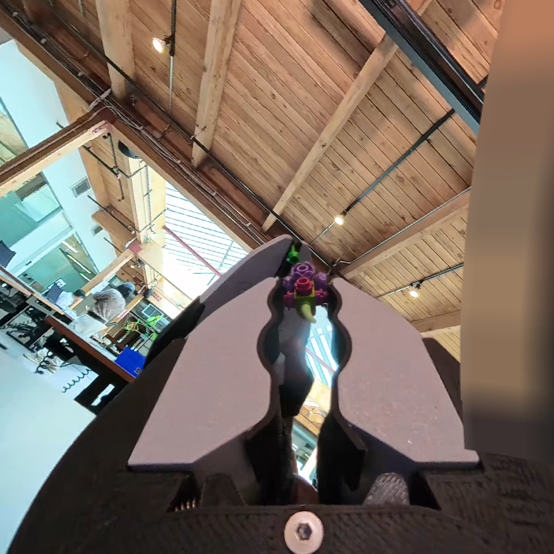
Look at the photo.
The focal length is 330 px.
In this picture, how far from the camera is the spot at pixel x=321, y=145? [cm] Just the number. 309.1
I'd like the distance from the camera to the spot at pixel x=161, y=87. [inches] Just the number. 170.6
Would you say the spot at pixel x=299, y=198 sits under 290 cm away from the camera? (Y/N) N
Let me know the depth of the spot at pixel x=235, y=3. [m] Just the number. 2.933
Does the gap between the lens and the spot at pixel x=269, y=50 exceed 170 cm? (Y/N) Y
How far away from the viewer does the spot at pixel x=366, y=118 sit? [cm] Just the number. 293.5
